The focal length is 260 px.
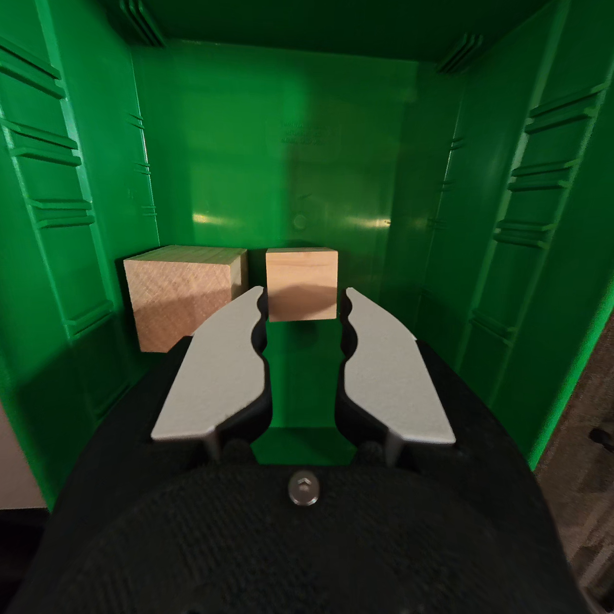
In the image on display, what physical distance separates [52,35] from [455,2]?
15.6 cm

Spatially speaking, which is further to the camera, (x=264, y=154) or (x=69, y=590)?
(x=264, y=154)

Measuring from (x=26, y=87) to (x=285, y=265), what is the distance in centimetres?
11.0

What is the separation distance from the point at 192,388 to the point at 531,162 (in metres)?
0.16

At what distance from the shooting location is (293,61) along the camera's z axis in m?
0.14

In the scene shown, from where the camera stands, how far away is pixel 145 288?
0.13 metres

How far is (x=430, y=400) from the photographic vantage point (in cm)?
7.3

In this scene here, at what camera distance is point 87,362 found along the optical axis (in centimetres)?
12.0

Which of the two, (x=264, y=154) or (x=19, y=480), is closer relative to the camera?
(x=264, y=154)

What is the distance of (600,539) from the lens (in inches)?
64.36

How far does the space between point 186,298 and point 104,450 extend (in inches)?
3.26

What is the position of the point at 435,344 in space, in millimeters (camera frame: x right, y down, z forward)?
(87, 25, 181)

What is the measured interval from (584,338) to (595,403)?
1709 mm

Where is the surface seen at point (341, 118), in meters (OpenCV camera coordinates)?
(0.019, -0.109, 0.152)

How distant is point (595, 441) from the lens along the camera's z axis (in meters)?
1.27

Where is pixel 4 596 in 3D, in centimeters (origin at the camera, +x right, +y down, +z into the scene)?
(-32.8, 31.3, 28.5)

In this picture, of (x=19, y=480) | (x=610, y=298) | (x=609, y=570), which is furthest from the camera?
(x=609, y=570)

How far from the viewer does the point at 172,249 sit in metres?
0.16

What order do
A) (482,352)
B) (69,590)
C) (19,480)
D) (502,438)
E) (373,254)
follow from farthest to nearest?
(19,480), (373,254), (482,352), (502,438), (69,590)

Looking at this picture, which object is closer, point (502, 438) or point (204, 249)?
point (502, 438)

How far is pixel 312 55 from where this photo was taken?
0.14m

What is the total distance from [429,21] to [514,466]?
6.79 inches

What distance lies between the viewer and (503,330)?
0.427 ft
